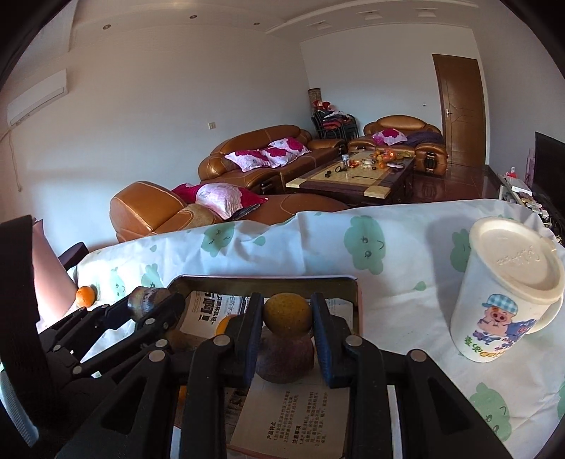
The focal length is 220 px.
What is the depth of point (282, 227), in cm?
24.8
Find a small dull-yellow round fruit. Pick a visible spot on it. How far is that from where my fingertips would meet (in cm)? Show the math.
Where the fingertips would meet: pixel (286, 302), depth ≈ 12.9 cm
Small dull-yellow round fruit: pixel (287, 312), depth ≈ 10.9 cm
Ahead = object depth - fingertip depth = 10.9 - 12.9 = -2.0 cm
Right of the fingertips ≈ 0.0 cm
Down from the fingertips ≈ -0.1 cm
Total distance = sqrt(ahead^2 + right^2 + down^2) = sqrt((-2.0)^2 + 0.0^2 + (-0.1)^2) = 2.0 cm
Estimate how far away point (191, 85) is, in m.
2.04
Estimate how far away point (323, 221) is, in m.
0.24
